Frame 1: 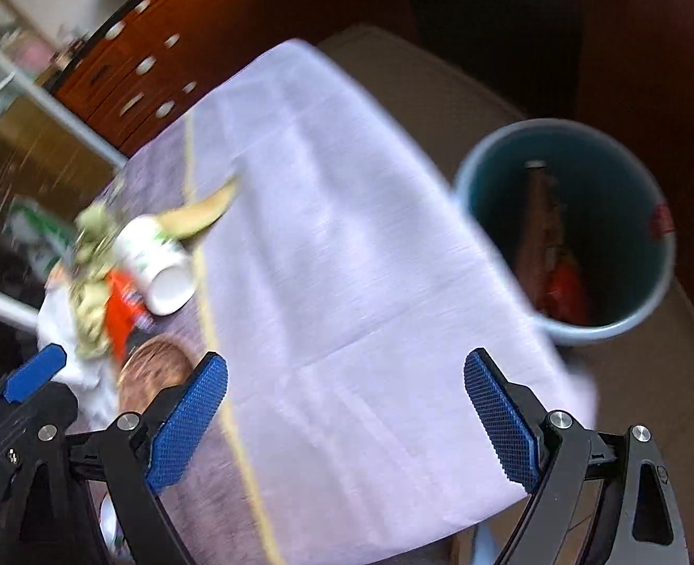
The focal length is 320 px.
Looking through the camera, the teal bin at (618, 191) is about ten inches away.
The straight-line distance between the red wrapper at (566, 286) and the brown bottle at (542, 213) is four inches.
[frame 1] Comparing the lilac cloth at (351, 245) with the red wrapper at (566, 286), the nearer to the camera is the lilac cloth.
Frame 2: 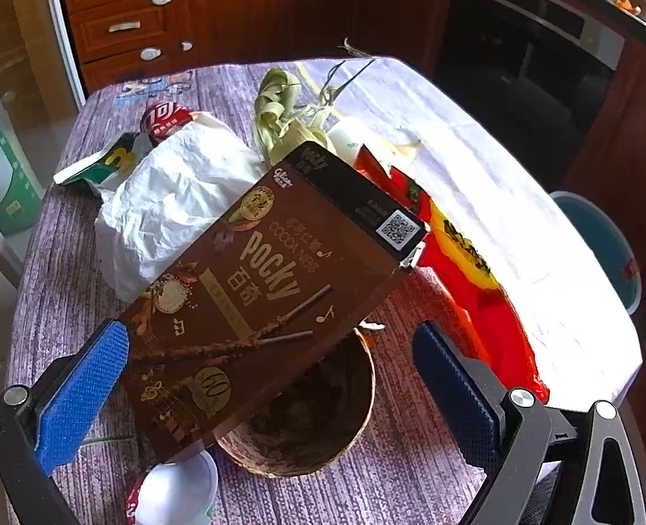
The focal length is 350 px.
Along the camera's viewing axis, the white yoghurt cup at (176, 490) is six inches out.
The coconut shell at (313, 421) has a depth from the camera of eight inches.
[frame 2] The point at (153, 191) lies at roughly nine inches from the camera.
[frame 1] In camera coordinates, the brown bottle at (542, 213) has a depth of twelve inches.
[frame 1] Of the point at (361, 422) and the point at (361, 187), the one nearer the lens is the point at (361, 422).
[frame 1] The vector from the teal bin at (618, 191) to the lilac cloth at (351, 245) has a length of twelve inches.
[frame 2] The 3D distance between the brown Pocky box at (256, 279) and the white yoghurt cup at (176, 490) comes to five inches.
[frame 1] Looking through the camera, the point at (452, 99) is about thirty-three inches away.
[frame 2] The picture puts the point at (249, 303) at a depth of seven inches.
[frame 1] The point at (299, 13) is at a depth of thirty-nine inches.
